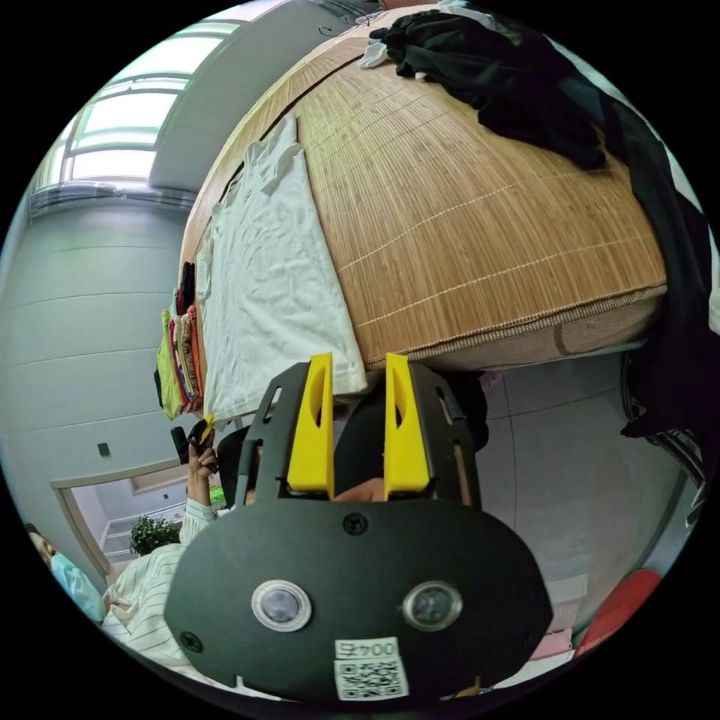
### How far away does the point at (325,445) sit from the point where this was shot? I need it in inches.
about 2.8 inches

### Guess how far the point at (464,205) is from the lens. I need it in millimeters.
about 141 millimeters

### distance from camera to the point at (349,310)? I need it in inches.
about 8.9 inches

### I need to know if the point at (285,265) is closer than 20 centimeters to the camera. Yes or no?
no

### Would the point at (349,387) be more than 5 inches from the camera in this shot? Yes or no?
yes

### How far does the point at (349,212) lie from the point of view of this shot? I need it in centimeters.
about 21.8 centimeters

